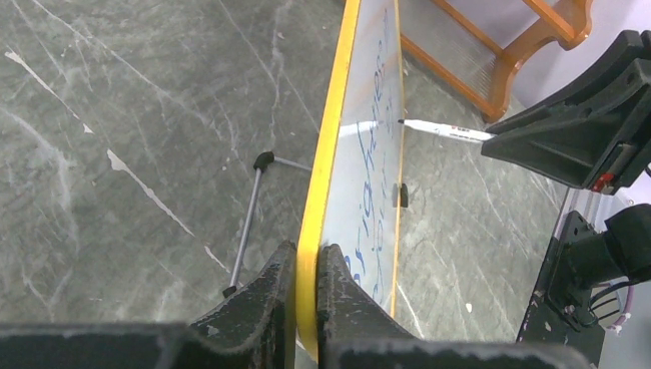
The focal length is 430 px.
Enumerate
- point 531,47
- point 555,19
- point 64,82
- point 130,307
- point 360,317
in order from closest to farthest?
point 360,317 < point 130,307 < point 64,82 < point 555,19 < point 531,47

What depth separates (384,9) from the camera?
0.285 m

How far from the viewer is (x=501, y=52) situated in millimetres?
717

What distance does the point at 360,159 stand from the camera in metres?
0.210

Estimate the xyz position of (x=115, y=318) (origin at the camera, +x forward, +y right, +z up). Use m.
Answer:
(0.305, -0.150, -0.096)

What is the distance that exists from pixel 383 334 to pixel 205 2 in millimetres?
497

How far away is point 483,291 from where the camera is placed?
19.63 inches

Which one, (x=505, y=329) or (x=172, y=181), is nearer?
(x=172, y=181)

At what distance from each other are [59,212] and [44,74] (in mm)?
125

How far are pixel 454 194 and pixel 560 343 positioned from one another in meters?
0.224

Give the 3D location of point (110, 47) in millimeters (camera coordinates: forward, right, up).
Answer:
(403, -198, 126)

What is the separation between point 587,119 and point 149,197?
332 mm

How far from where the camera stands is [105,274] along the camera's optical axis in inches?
12.37

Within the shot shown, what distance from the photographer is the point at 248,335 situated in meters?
0.071

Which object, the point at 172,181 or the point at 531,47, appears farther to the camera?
the point at 531,47

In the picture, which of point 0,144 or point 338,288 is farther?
point 0,144

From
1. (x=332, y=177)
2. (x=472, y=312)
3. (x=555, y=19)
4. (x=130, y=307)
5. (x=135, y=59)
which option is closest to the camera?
(x=332, y=177)

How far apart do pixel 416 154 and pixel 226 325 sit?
494mm

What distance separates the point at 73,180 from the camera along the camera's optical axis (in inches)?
13.12

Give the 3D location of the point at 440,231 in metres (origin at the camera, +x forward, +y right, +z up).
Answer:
(0.508, 0.136, -0.055)

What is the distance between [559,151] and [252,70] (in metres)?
0.315

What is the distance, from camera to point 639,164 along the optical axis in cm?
29.0

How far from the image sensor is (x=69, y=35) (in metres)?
0.389
